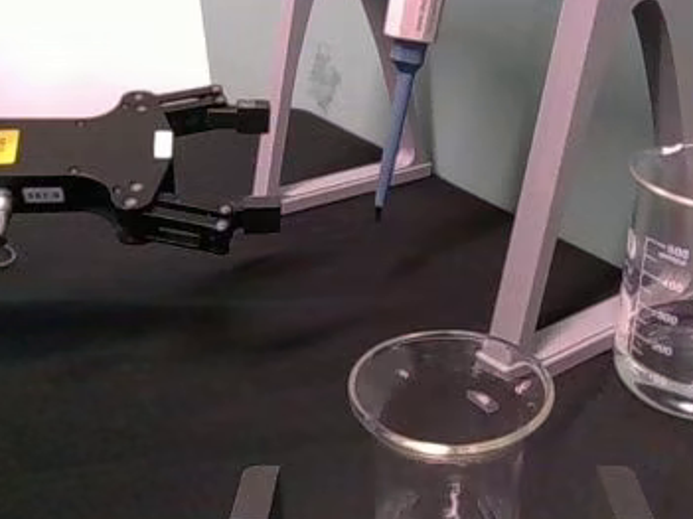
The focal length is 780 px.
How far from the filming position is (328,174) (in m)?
0.660

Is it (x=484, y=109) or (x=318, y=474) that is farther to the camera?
(x=484, y=109)

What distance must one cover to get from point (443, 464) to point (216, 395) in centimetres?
27.8

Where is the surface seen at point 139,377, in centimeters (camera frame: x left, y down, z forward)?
(11.3, 6.5, 43.5)

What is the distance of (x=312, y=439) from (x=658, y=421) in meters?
0.172

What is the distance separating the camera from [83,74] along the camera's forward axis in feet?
3.439

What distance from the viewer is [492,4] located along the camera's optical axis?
56.7cm

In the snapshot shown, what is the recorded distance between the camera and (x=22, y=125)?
388 mm

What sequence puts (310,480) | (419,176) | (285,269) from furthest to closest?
(419,176) > (285,269) > (310,480)

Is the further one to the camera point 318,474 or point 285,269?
point 285,269

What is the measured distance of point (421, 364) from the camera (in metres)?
0.187

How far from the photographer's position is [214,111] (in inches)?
16.57

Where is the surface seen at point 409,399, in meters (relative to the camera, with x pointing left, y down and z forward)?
(-0.015, 0.033, 0.184)

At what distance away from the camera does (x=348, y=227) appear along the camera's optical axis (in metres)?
0.597

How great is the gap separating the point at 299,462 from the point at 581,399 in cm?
14.9

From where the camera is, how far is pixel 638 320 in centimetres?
37.7

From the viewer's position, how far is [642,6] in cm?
36.4

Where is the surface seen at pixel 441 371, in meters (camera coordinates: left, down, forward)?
(-0.023, 0.027, 0.187)

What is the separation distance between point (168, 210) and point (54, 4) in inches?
29.64

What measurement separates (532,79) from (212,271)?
26.5 centimetres

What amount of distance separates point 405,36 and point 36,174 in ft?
0.658

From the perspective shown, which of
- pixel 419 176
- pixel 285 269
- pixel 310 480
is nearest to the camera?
pixel 310 480

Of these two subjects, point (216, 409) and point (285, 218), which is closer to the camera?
point (216, 409)
